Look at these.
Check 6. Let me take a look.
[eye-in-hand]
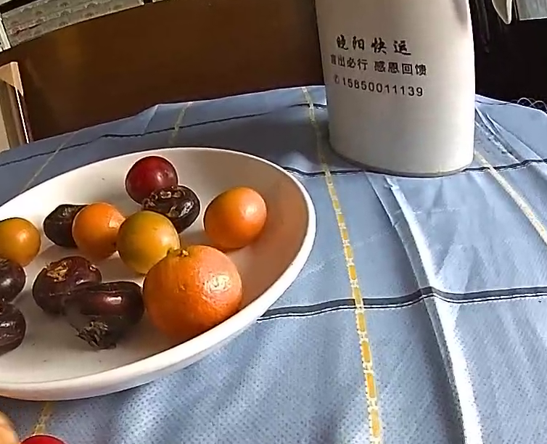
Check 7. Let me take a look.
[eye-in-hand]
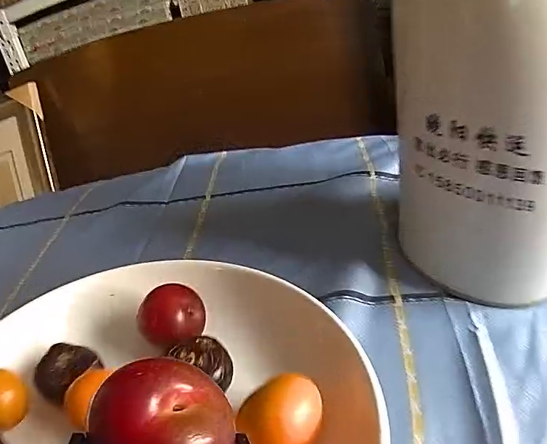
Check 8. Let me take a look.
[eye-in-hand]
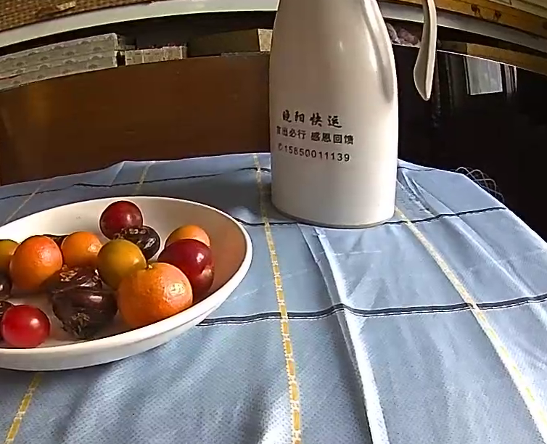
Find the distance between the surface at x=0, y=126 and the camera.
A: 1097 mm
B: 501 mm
A

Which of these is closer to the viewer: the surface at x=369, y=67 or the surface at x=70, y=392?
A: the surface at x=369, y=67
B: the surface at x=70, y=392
B

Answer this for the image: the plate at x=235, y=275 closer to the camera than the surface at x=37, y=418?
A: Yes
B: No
B

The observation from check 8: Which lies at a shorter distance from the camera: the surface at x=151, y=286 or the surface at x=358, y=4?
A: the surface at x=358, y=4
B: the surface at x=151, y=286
B

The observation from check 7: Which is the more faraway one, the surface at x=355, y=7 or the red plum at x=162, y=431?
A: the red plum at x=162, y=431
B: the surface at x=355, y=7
B

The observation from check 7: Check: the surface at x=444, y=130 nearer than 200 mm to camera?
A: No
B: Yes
A

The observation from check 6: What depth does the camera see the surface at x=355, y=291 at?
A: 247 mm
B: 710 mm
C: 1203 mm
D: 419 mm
A

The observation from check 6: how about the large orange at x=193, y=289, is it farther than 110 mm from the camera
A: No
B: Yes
B

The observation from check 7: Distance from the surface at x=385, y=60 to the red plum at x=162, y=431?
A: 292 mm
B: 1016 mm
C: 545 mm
B

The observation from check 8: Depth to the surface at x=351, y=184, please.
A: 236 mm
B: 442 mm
B

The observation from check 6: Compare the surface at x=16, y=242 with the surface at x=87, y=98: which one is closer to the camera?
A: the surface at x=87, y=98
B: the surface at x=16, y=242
B

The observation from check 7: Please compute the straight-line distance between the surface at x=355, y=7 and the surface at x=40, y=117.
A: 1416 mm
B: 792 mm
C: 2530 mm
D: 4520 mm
B

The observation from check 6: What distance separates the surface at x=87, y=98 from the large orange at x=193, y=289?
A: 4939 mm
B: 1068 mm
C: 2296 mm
B

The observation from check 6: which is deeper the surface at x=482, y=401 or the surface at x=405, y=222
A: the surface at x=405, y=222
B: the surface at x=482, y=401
A

